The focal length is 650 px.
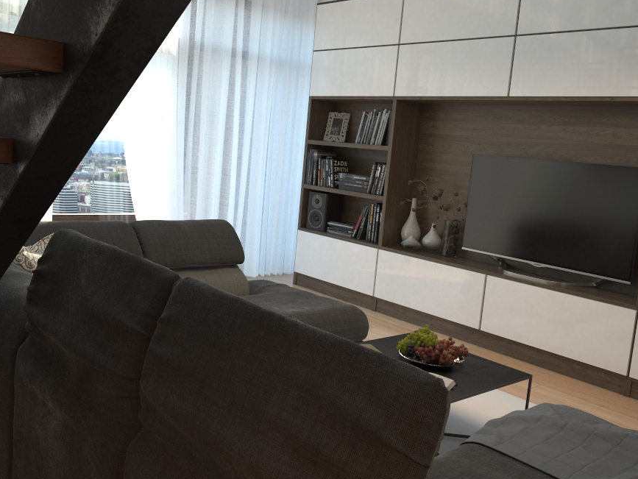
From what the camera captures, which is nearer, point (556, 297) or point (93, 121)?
point (93, 121)

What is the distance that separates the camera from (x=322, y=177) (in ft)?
18.6

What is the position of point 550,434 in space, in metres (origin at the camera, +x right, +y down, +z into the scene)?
(0.71, 0.60, 2.03)

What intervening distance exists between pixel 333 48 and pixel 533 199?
2181 mm

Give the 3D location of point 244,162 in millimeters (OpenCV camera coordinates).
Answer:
(-659, -679, 5771)

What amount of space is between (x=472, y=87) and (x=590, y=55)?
2.71ft

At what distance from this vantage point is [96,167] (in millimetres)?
5317

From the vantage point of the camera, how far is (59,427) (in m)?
1.47

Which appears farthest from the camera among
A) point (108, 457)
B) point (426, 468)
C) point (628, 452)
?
point (628, 452)

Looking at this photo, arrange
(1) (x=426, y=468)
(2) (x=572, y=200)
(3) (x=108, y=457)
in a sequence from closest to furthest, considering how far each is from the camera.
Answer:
(1) (x=426, y=468)
(3) (x=108, y=457)
(2) (x=572, y=200)

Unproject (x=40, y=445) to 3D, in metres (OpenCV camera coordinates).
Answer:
(-0.67, 0.49, 1.57)

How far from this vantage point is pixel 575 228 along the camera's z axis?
4145mm

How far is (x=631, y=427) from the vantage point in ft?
10.9

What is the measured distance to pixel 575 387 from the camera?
12.6 feet

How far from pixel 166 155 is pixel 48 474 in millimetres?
3889

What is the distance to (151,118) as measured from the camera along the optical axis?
501cm

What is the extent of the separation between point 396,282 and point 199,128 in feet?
6.84

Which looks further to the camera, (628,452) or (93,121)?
(628,452)

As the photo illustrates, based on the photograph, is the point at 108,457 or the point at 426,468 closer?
the point at 426,468

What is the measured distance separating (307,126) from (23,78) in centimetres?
459

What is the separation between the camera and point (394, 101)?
197 inches

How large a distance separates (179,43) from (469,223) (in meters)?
2.67

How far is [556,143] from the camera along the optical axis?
4.37 m
